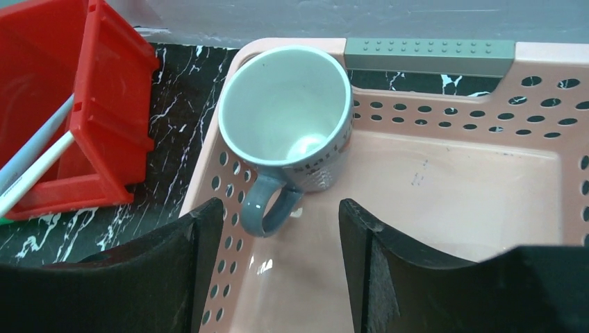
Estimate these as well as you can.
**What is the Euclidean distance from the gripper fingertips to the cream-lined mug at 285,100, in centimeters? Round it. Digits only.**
6

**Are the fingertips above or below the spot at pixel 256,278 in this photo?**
above

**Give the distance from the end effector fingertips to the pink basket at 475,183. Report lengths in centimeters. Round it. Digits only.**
14

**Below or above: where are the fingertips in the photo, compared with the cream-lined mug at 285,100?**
below

